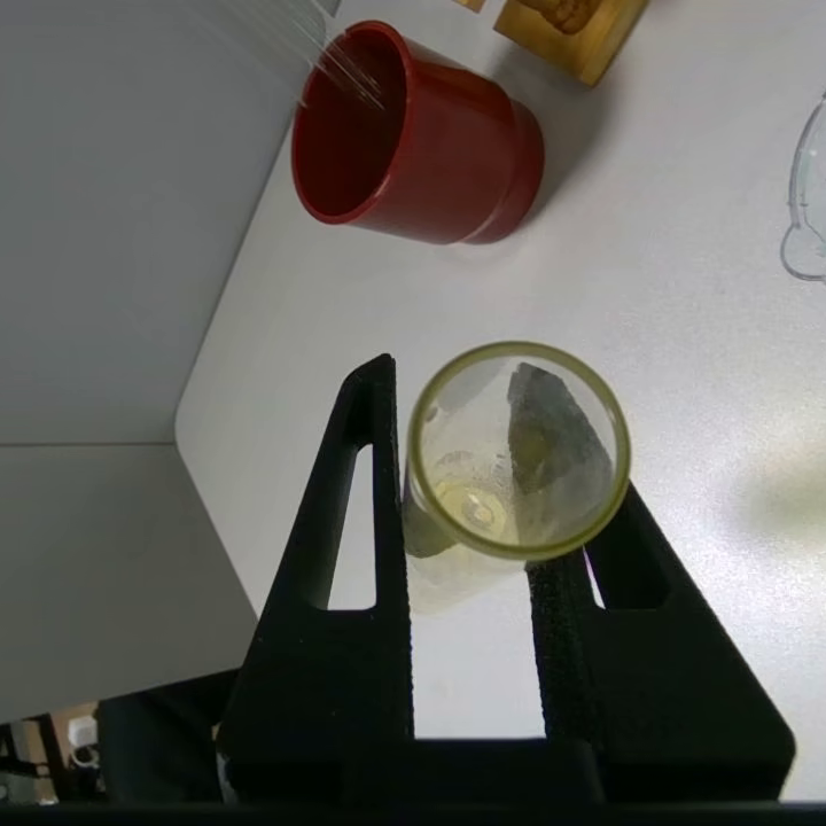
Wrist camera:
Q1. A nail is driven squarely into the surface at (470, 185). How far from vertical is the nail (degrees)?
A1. 85°.

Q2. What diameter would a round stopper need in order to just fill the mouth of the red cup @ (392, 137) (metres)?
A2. 0.077 m.

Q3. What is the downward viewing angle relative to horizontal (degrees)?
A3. 42°.

